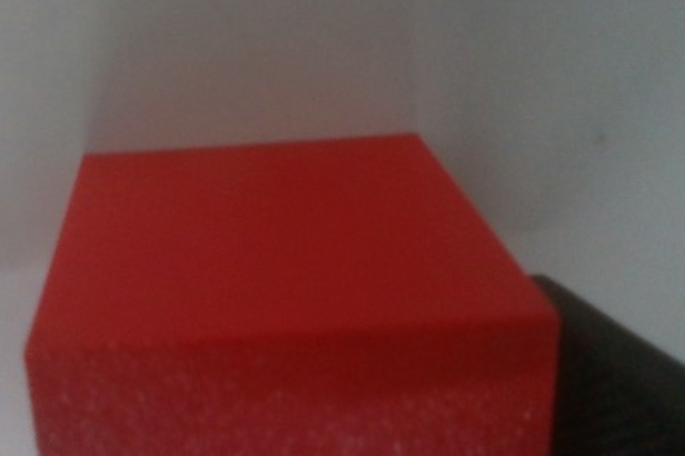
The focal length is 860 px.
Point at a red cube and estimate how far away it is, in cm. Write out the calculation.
Location: (289, 298)
Endpoints: (39, 306), (550, 306)
Size in the image = 550 - 39 = 511 px
Actual size ≈ 5.5 cm
Depth = focal length * actual size / size in the image = 860 * 5.5 / 511 = 9.3 cm
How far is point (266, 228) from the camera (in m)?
0.111
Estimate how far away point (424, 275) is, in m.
0.100
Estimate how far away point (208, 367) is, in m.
0.090
